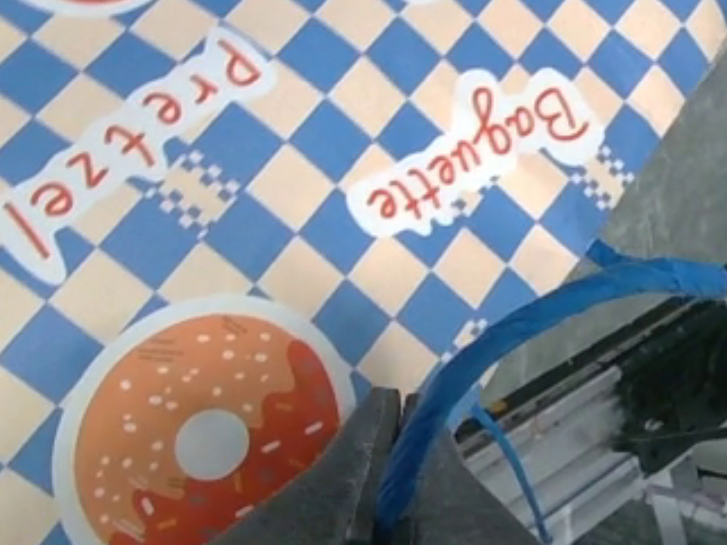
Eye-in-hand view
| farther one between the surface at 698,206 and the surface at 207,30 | The surface at 698,206 |
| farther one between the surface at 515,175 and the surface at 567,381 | The surface at 567,381 |
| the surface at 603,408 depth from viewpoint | 543 mm |
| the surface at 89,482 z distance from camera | 143 mm |
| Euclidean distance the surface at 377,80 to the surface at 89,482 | 87 mm |
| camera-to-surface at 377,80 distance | 169 mm |
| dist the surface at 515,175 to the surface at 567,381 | 382 mm |
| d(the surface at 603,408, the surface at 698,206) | 157 mm |
